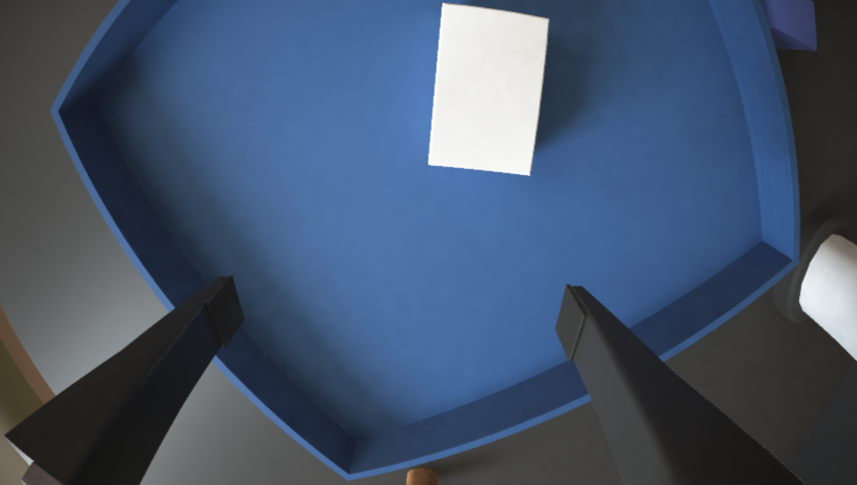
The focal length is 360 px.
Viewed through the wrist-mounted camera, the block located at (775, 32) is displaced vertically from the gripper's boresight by 11 cm up.
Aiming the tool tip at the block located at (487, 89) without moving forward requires 3 cm right and 6 cm up.
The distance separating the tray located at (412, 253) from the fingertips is 6 cm.
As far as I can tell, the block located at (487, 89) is 11 cm from the camera.
